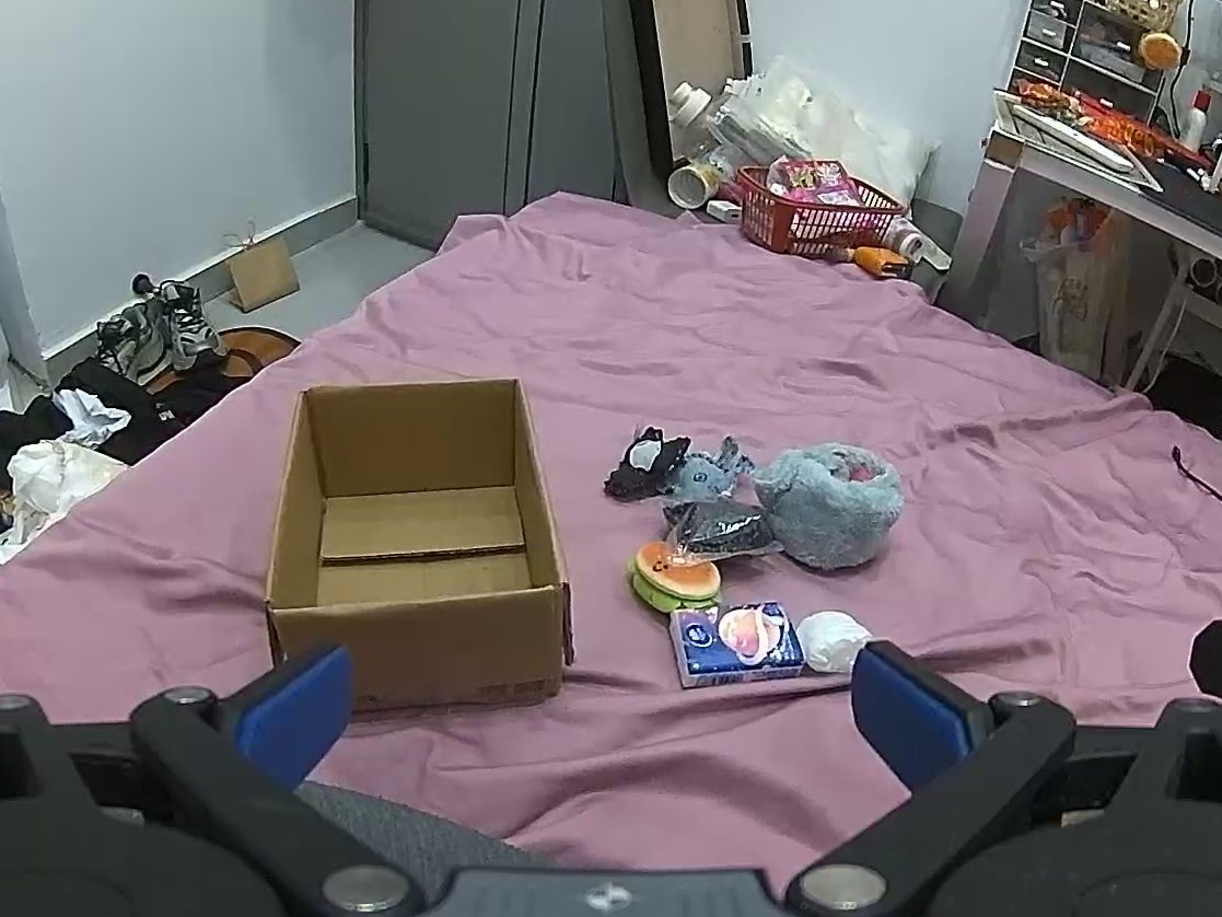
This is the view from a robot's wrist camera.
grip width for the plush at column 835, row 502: 3.6 inches
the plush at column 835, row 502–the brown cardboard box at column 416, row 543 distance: 10.8 inches
